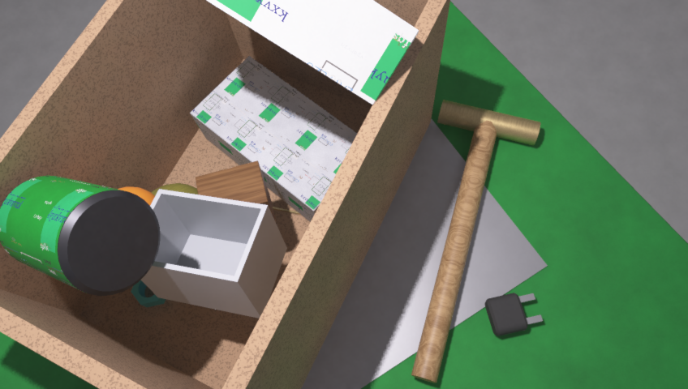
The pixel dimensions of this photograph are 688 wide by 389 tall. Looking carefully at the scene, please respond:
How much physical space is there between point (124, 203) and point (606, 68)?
4.311ft

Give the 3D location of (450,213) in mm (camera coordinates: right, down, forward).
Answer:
(117, 21, 613)

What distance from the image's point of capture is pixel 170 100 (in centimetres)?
59.2

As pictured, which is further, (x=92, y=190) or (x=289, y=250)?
(x=289, y=250)

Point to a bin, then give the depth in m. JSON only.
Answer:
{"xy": [217, 250], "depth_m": 0.509}

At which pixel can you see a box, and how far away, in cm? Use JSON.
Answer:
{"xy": [276, 134], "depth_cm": 58.7}

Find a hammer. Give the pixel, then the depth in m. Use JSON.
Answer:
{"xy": [463, 221], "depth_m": 0.582}

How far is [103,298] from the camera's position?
59.9 centimetres

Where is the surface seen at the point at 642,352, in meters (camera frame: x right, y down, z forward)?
(0.293, 0.155, 0.549)

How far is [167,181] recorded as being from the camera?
64.6 centimetres

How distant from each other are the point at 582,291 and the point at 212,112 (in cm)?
43.1

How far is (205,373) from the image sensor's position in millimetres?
564

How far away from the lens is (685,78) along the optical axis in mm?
1356

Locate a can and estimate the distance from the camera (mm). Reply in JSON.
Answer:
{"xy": [80, 232], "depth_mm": 364}

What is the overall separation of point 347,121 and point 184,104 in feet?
0.61

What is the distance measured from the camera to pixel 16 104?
1.45 metres

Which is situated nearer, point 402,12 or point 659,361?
point 402,12

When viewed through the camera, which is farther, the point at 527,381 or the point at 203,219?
the point at 527,381

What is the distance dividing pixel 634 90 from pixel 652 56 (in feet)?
0.37

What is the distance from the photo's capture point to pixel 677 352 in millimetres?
547

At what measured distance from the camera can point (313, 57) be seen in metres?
0.41
